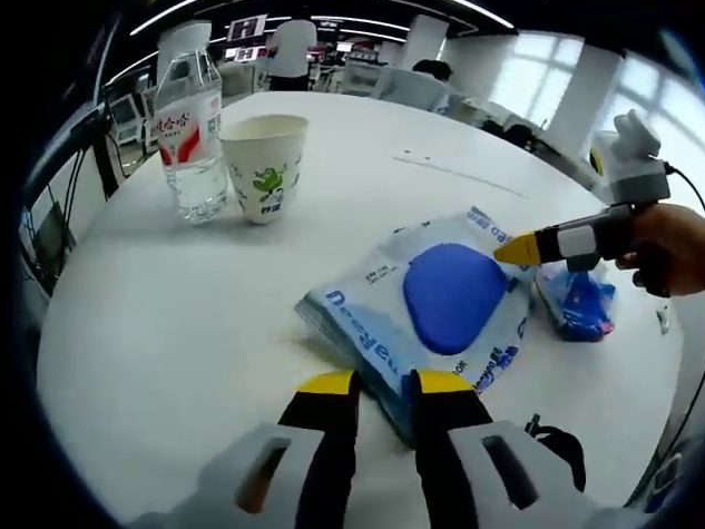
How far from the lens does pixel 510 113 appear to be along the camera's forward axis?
2.508 metres

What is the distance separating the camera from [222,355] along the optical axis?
0.391 ft

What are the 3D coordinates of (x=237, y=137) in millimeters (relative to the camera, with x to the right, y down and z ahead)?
(-97, -104, 158)

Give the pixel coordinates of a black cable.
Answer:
(555, 442)

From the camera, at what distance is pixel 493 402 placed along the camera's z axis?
11.6 centimetres

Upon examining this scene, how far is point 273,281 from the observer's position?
16.0cm

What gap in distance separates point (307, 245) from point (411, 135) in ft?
1.304

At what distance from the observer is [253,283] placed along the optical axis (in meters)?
0.156

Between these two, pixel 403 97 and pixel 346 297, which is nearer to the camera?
pixel 346 297

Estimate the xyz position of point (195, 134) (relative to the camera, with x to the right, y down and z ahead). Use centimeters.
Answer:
(-11.9, -9.6, 12.6)

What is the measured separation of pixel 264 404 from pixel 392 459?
0.246 feet

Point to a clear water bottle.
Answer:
(189,136)

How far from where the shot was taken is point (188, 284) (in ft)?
0.477

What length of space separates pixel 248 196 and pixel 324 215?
7.3 centimetres

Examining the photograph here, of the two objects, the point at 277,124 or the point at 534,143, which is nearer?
the point at 277,124

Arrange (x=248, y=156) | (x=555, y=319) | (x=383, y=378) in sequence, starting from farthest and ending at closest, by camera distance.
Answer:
(x=555, y=319) > (x=248, y=156) > (x=383, y=378)

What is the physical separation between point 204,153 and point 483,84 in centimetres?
500.0

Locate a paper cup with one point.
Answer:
(263, 164)

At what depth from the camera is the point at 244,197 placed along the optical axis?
0.170 metres

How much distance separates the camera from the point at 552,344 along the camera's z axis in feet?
0.486

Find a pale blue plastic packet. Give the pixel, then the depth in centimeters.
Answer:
(443, 303), 15.2 centimeters

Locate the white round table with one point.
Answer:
[176,331]

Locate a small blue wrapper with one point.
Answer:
[579, 311]
